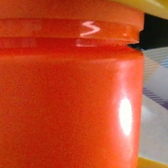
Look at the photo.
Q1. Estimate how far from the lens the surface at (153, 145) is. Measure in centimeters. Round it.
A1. approx. 49cm

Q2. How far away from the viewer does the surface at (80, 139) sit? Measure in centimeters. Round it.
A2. approx. 5cm

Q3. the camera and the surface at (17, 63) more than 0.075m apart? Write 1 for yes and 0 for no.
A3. 0

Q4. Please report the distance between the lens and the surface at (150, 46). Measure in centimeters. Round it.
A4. approx. 12cm

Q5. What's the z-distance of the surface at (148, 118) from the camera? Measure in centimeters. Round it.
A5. approx. 56cm

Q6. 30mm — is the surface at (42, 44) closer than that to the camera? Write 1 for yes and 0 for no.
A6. 0

